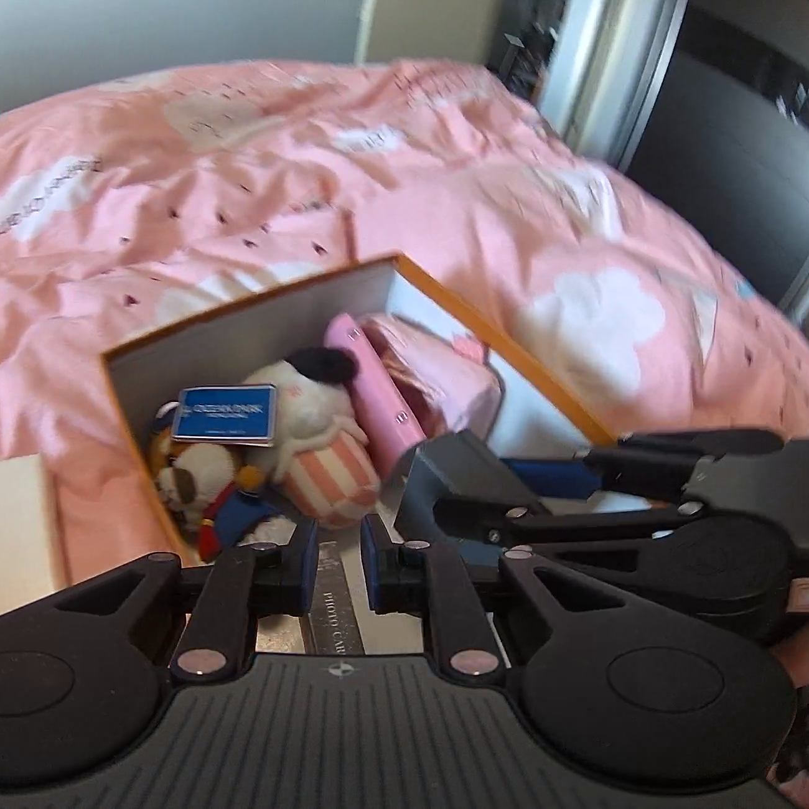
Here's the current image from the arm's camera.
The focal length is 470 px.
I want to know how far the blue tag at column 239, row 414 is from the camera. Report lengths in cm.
26.2
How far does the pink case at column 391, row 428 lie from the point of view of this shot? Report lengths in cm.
27.2
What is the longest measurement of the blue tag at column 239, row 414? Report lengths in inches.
2.3
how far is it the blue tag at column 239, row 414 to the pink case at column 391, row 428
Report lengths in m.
0.089
